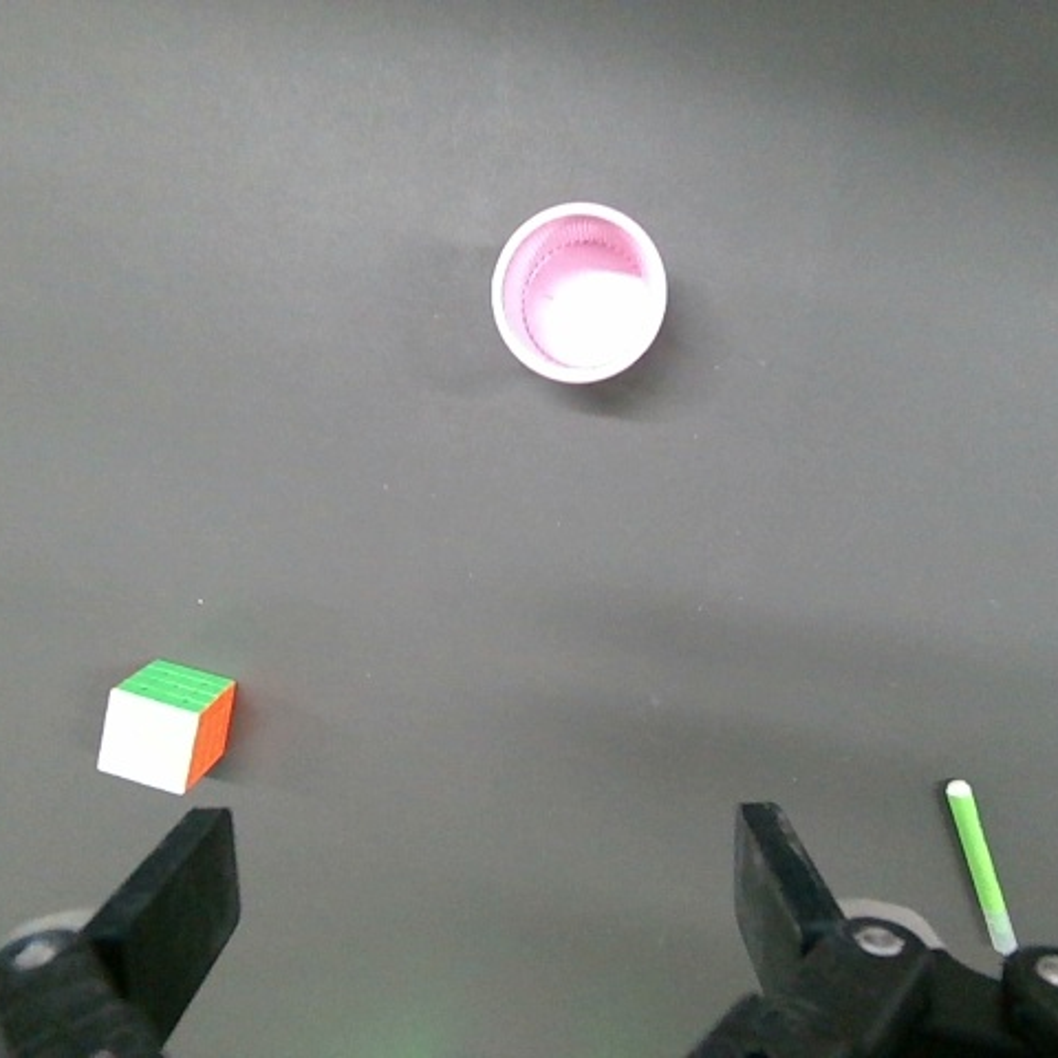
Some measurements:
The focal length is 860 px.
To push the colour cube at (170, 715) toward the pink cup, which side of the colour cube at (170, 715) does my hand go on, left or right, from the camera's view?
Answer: left
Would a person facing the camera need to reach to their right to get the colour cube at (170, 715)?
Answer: yes
